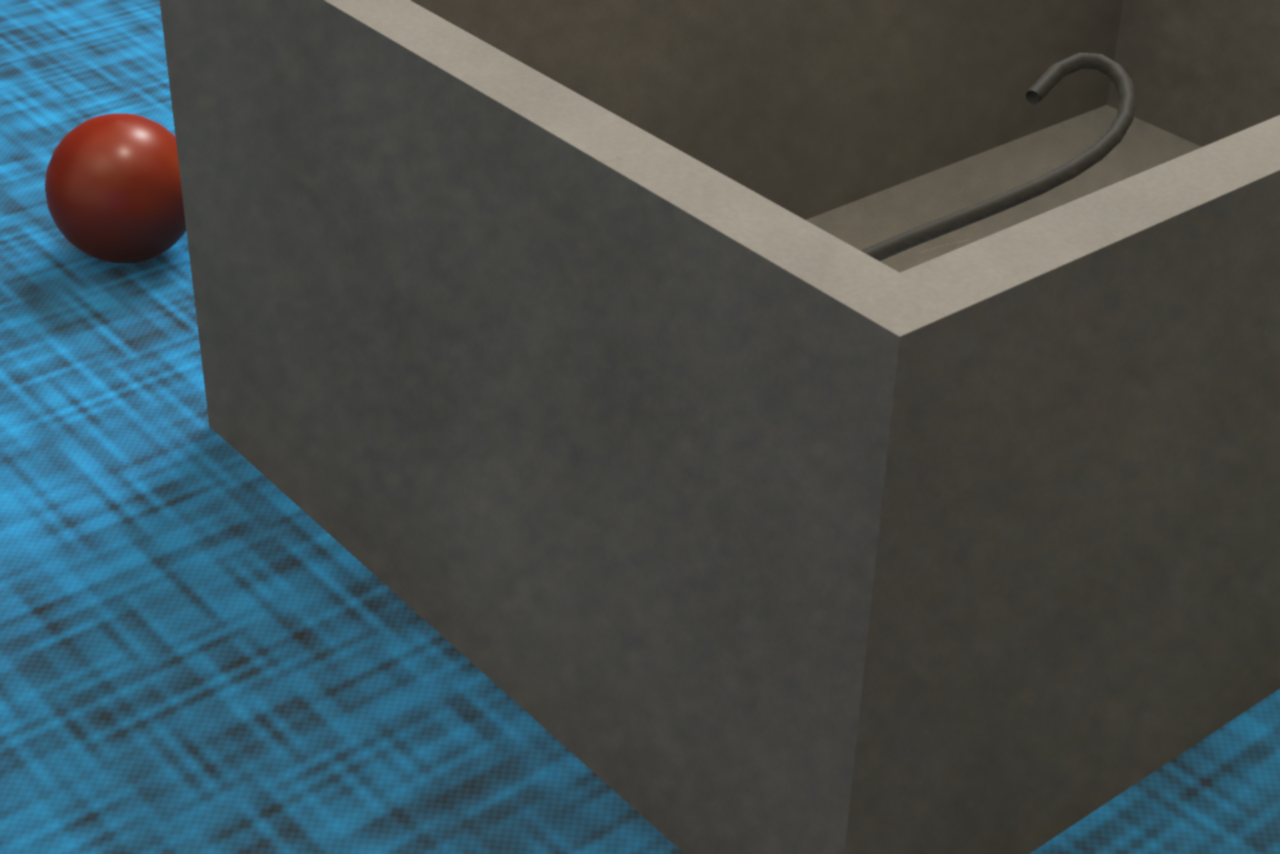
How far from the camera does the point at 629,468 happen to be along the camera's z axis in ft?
1.038

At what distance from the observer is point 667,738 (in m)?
0.336

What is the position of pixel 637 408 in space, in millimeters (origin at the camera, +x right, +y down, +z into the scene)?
(0, -3, 309)

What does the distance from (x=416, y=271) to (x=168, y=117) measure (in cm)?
25.8

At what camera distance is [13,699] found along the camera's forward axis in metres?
0.374

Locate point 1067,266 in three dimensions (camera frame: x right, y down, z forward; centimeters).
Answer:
(5.7, -2.2, 27.2)

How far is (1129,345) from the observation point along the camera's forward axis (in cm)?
29.2

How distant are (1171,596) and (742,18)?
20.2 cm

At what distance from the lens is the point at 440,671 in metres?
0.383

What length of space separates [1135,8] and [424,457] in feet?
0.975

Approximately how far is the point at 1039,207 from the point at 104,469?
9.96 inches

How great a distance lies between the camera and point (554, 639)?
1.166 feet

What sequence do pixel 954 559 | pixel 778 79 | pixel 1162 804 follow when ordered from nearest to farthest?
pixel 954 559 → pixel 1162 804 → pixel 778 79

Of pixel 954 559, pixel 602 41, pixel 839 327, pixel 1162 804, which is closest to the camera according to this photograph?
pixel 839 327

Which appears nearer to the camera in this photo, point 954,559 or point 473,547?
point 954,559

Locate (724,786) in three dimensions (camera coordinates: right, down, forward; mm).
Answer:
(14, 58, 326)

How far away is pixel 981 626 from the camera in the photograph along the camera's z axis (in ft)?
0.987

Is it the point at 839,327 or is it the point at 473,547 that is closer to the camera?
the point at 839,327

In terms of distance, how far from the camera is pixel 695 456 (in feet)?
0.986

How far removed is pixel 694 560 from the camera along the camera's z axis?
31.1cm

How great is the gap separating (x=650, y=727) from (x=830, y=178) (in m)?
0.227

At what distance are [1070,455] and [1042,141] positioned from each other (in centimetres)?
29.4
